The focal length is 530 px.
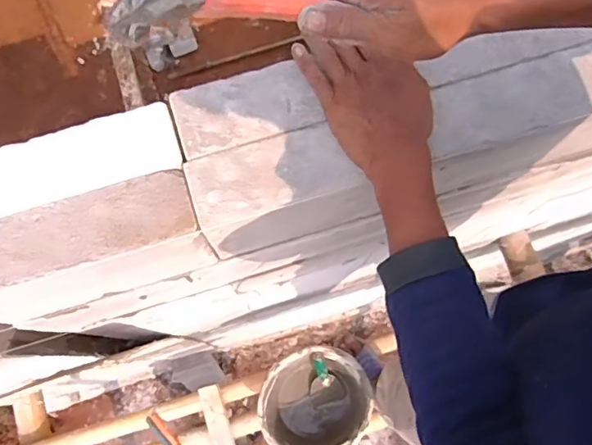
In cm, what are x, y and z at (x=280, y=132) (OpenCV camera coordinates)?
(-1.7, -9.2, 54.9)

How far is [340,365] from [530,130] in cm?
92.4

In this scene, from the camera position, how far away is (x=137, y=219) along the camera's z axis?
52.4 centimetres

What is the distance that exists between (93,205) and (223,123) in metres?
0.157

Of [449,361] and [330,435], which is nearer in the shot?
[449,361]

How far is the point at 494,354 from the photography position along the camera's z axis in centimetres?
40.6

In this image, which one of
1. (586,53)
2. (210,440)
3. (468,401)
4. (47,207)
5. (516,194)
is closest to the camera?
(468,401)

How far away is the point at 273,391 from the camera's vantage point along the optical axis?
1294 mm

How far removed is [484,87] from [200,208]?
32.0cm

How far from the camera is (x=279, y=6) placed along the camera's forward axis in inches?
14.78

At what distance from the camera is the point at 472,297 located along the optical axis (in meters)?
0.438

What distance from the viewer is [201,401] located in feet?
4.612

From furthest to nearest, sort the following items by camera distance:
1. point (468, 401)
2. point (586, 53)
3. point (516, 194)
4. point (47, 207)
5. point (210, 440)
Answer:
point (210, 440) > point (516, 194) > point (586, 53) > point (47, 207) > point (468, 401)

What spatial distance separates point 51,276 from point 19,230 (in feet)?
0.193

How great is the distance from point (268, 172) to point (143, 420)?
113.6cm

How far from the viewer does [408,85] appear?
1.794ft

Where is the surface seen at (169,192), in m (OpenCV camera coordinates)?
(-0.129, -0.030, 0.530)

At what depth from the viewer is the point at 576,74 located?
1.892ft

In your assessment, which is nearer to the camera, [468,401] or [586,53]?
[468,401]

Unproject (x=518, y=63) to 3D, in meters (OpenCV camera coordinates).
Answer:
(0.230, -0.164, 0.577)

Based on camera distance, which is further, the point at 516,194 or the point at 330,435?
the point at 330,435

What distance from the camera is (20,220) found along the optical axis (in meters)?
0.519

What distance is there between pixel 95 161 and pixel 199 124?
11.4 cm
